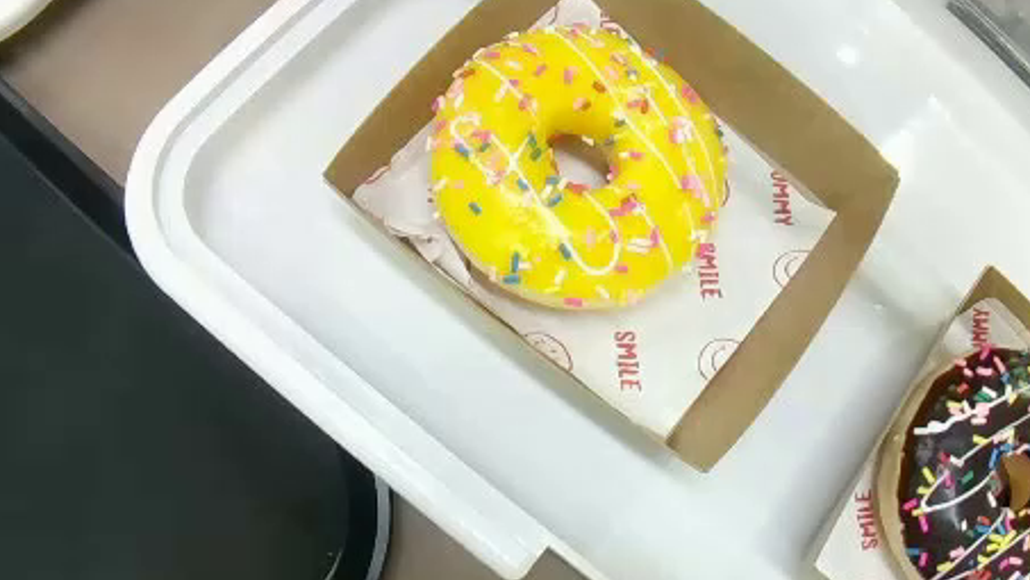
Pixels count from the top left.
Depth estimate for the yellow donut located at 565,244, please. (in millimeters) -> 231
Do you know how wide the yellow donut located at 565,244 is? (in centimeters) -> 9
